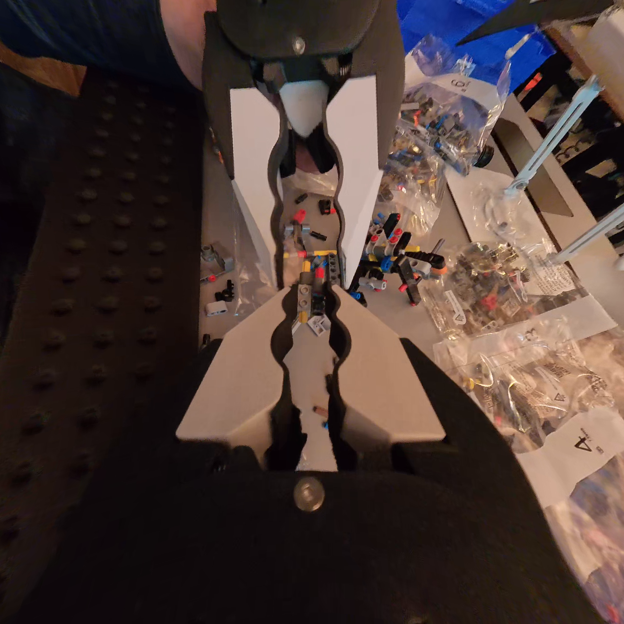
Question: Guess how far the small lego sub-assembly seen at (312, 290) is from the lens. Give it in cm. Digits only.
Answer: 14.6

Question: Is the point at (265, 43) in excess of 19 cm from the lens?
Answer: No.

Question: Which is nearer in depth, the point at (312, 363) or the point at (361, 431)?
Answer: point at (361, 431)

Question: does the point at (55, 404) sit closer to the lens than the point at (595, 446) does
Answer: Yes.

